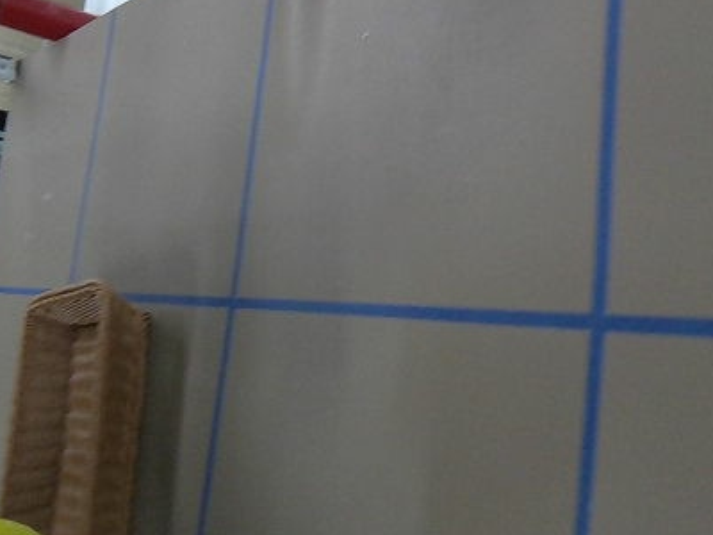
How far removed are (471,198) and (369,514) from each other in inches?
9.89

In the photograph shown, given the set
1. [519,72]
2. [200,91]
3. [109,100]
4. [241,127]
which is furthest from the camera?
[109,100]

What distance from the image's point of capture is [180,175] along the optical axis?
0.933 metres

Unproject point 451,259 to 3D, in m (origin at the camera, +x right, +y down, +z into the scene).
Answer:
(0.070, -0.006, 0.608)

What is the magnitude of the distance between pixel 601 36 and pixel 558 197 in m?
0.108

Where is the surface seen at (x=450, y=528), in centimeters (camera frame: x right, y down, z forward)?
(6.4, 17.8, 58.3)

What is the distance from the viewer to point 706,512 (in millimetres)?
452

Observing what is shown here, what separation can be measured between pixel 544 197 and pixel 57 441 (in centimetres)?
62.8

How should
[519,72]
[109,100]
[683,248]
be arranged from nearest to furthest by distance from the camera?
[683,248]
[519,72]
[109,100]

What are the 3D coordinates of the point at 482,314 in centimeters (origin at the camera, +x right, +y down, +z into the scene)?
(8.7, 3.2, 57.8)

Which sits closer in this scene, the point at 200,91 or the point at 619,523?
the point at 619,523

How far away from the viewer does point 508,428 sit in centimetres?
55.4

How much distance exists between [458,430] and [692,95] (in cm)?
26.9

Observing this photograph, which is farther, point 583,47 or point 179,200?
point 179,200

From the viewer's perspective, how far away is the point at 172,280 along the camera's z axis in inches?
35.91

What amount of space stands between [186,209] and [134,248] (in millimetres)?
124

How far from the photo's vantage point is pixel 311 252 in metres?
0.732

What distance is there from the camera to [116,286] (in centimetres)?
101.6

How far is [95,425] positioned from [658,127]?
0.601 m

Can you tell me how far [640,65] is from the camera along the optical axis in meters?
0.508

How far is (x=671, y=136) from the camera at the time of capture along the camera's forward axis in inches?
19.26

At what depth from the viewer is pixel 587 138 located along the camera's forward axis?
0.532 m
